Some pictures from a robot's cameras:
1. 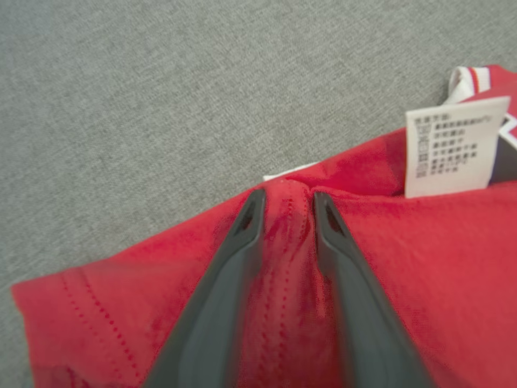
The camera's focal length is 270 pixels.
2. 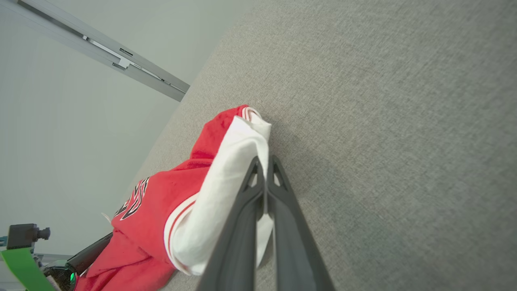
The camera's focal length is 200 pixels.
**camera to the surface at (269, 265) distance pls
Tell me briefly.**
13.5 centimeters or so.

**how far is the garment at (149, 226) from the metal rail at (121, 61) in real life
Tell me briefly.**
They're about 59.4 centimeters apart.

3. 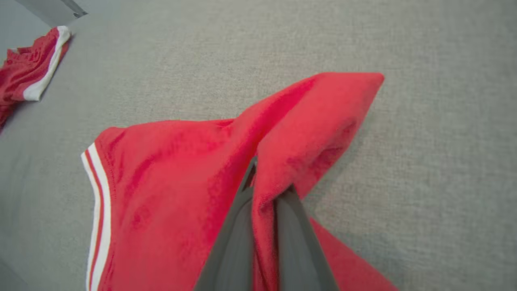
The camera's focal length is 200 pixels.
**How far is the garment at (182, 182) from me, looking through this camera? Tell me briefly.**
It's roughly 14.8 centimeters from the lens.

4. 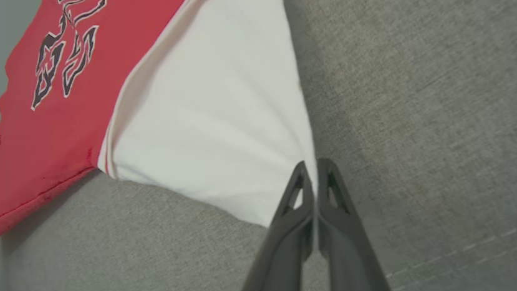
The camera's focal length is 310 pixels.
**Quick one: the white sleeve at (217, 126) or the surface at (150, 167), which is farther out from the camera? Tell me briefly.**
The surface at (150, 167) lies farther out.

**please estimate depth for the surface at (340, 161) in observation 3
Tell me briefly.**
The surface at (340, 161) in observation 3 sits about 13.1 centimeters away.

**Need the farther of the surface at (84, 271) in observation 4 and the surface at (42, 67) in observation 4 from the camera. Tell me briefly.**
The surface at (42, 67) in observation 4 is farther.

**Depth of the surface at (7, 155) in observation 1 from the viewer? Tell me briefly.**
10.6 centimeters.

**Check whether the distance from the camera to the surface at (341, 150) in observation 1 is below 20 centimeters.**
Yep.

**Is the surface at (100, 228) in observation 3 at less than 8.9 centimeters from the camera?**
Nope.

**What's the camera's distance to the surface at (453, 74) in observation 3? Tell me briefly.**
Somewhere near 13.2 centimeters.

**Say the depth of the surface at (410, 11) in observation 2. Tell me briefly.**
I'd say 12.5 centimeters.

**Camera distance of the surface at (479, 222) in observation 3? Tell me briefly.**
Around 10.1 centimeters.

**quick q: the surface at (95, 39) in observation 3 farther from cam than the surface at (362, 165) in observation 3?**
Yep.

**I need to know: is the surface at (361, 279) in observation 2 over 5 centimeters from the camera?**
Yep.

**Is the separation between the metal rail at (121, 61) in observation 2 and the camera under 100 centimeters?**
Yep.

